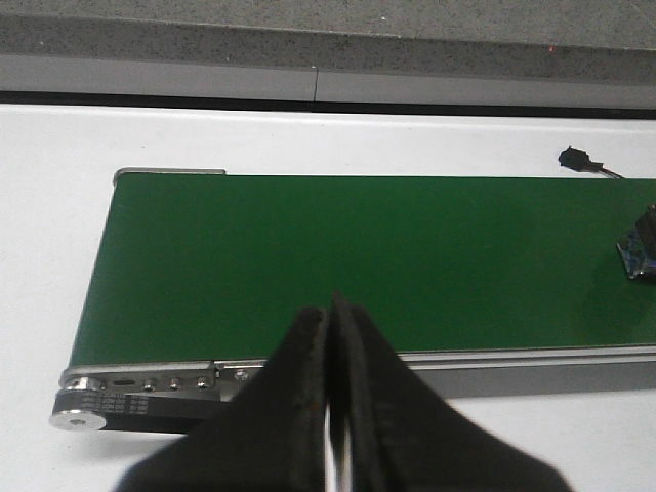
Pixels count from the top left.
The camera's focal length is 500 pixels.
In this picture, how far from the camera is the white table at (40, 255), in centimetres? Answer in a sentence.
In this image, the depth of the white table at (40, 255) is roughly 39.3cm.
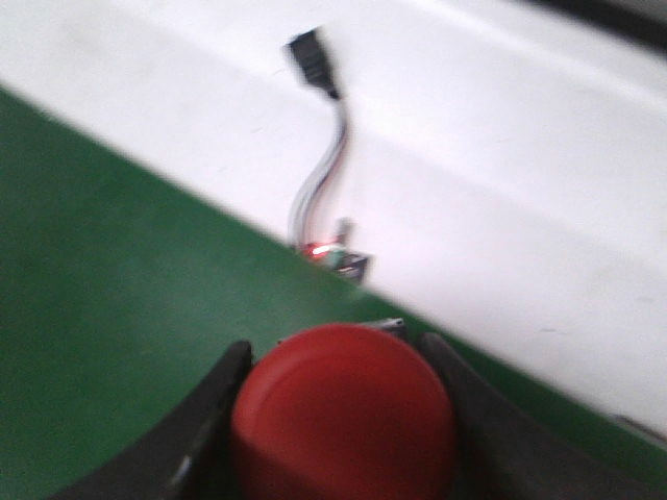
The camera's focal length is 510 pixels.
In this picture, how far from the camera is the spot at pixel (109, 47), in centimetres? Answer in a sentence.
In this image, the depth of the spot at pixel (109, 47) is roughly 30.2cm.
